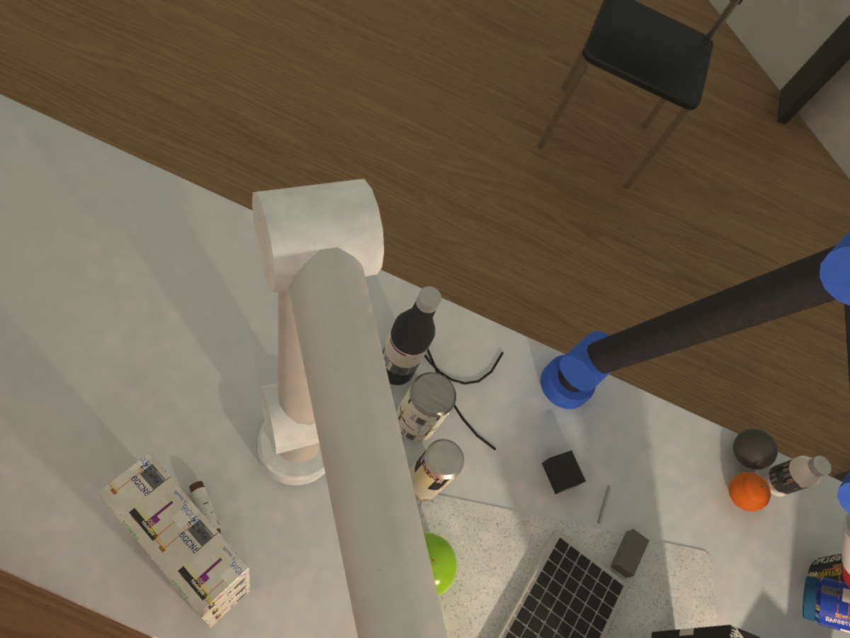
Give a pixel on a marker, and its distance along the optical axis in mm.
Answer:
[204, 503], 866 mm

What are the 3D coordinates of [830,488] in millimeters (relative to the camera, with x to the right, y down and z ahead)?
(695, 289, 1124)

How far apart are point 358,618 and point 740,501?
2.582 feet

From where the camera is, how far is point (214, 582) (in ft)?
2.097

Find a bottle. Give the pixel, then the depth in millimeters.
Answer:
[796, 474], 1033 millimeters

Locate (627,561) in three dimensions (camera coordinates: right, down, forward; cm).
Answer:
(29.5, 35.2, 95.3)

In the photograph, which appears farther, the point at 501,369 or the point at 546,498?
the point at 501,369

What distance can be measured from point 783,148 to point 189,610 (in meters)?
3.098

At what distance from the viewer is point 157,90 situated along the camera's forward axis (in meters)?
2.308

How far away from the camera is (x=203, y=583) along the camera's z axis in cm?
63.7

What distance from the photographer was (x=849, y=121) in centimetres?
291.5

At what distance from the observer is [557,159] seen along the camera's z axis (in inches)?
102.68

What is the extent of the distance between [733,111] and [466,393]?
261.2 centimetres

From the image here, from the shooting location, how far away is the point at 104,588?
0.811 m

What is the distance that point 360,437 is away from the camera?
0.486m

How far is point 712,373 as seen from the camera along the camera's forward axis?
2295mm

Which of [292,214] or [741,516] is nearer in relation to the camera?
[292,214]

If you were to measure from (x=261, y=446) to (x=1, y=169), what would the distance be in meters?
0.623

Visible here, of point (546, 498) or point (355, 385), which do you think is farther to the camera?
point (546, 498)
